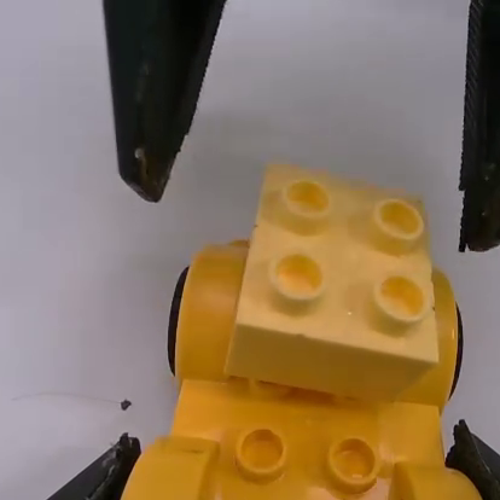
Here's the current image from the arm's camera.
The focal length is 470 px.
**Question:** How wide is the pale yellow block where the fingers would close on it (millimetres)?
**Answer:** 32mm.

**Question:** Camera distance of the pale yellow block (millimetres)?
**Answer:** 78mm.

